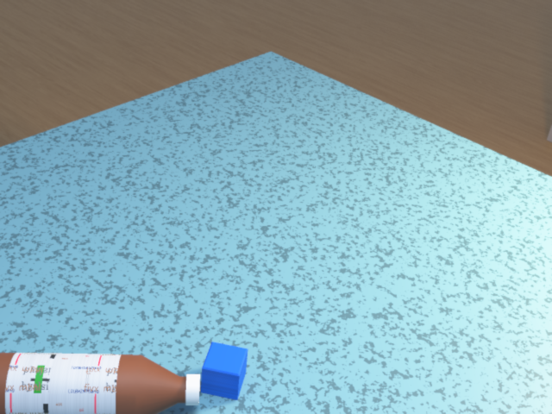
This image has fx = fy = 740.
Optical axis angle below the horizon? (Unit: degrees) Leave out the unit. 35
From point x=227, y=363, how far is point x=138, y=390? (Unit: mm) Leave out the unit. 102
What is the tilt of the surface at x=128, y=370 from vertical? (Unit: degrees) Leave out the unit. 80
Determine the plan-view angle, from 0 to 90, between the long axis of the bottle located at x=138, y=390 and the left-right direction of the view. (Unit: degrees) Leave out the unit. 3
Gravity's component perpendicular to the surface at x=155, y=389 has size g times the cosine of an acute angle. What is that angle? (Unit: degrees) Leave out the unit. 48
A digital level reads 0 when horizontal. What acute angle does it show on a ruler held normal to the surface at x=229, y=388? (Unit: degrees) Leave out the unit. 0
